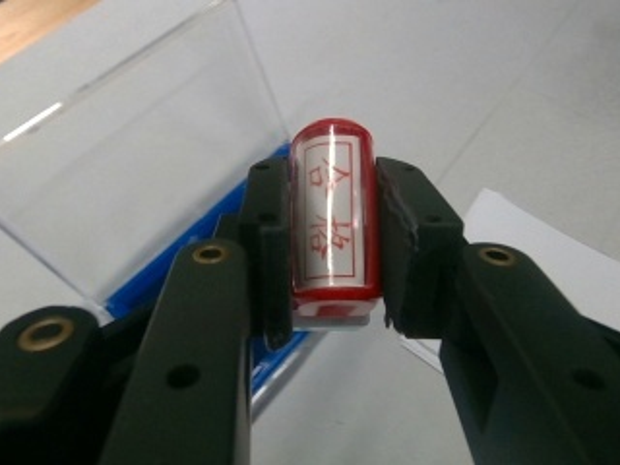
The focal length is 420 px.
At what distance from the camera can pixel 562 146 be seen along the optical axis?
26.5cm

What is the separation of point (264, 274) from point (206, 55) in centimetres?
14.9

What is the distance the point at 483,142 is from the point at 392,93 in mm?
67

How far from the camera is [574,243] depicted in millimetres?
232

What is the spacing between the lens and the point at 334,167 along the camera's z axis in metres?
0.103

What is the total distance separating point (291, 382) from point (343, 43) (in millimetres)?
237

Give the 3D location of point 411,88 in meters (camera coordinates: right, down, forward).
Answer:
(0.069, -0.098, 0.286)

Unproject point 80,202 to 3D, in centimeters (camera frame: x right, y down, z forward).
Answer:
(-11.1, -1.4, 20.0)

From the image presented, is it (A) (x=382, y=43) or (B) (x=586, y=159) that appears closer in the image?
(B) (x=586, y=159)

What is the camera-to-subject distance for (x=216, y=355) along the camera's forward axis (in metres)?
0.057

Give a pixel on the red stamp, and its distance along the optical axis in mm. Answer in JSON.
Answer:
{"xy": [334, 219], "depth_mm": 101}

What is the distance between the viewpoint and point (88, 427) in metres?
0.060

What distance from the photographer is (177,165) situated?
245 mm

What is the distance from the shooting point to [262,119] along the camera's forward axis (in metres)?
0.269

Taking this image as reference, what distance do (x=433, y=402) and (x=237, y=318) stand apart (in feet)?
0.528

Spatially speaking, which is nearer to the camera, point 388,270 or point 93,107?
point 388,270

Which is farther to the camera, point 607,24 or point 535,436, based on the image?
point 607,24

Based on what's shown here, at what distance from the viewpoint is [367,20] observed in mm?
319
